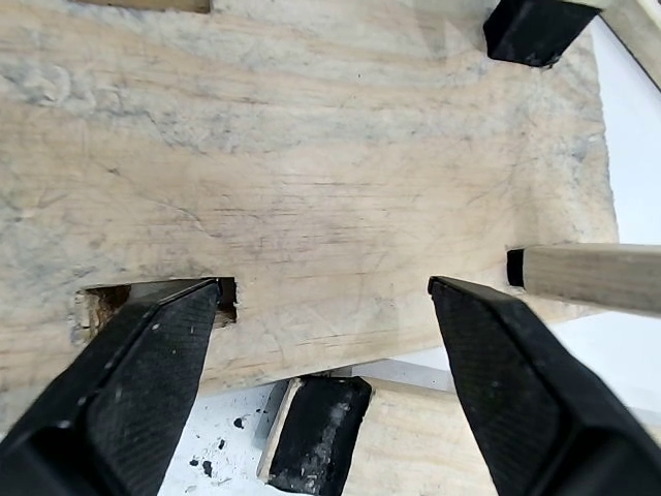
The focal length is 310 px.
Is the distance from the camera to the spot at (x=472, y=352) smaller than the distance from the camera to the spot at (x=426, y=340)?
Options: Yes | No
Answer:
Yes
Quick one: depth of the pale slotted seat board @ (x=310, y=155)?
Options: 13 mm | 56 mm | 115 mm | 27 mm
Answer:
115 mm
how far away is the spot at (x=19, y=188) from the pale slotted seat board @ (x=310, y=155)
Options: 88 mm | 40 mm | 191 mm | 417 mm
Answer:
88 mm
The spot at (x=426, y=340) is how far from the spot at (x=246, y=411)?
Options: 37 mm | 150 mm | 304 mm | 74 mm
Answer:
74 mm
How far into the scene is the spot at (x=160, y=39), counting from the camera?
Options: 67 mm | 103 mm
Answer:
103 mm
